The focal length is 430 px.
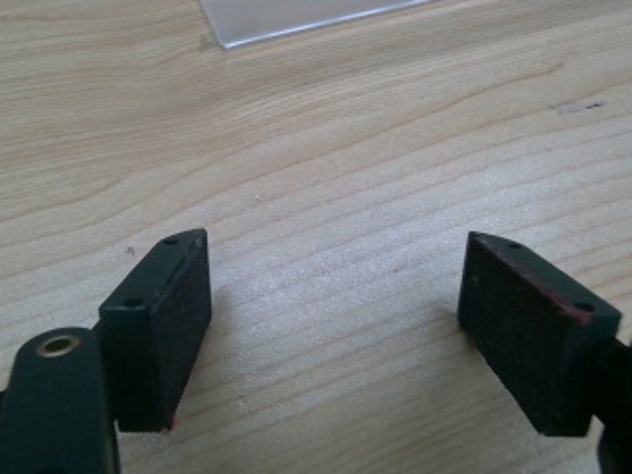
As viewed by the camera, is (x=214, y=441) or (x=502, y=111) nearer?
(x=214, y=441)

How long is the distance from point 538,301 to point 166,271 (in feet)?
0.20

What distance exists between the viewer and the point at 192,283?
7.8cm

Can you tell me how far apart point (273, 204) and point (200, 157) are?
0.03 metres

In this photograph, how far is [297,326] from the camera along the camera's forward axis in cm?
10.5

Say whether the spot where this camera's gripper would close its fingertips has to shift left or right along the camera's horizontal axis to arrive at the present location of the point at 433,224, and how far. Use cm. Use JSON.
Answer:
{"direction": "right", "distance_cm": 2.9}

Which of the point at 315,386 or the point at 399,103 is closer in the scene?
the point at 315,386

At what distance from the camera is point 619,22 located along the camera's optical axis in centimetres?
17.1

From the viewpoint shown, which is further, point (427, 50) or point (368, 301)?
point (427, 50)

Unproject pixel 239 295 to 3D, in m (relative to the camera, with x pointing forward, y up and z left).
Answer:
(0.108, -0.015, 0.020)

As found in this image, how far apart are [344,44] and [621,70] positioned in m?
0.10

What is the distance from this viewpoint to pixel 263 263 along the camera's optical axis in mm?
113

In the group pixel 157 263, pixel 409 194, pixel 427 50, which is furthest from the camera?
pixel 427 50

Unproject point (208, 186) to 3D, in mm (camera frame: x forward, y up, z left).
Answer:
(124, 15, 32)

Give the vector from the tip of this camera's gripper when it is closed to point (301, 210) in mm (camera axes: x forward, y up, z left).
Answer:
(9, 14, 8)

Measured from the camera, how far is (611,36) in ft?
0.55

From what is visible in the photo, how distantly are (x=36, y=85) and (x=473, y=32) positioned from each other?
0.16 meters

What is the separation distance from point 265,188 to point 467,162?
0.06 m

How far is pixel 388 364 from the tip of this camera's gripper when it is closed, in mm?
29

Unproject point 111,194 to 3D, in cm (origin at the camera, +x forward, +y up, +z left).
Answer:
(12.2, 1.2, 6.0)

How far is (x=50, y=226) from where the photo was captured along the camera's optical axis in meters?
0.12

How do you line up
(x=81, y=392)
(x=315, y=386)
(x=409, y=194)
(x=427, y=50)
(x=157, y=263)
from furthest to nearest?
(x=427, y=50), (x=409, y=194), (x=315, y=386), (x=157, y=263), (x=81, y=392)

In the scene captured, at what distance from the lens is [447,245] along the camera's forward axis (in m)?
0.12

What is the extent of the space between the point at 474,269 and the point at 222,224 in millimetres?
67

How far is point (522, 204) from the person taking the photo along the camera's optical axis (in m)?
0.13

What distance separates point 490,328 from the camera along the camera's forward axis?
8.2 cm

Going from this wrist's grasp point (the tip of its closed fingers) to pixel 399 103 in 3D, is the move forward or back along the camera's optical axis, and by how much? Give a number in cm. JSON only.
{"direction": "forward", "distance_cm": 3.2}
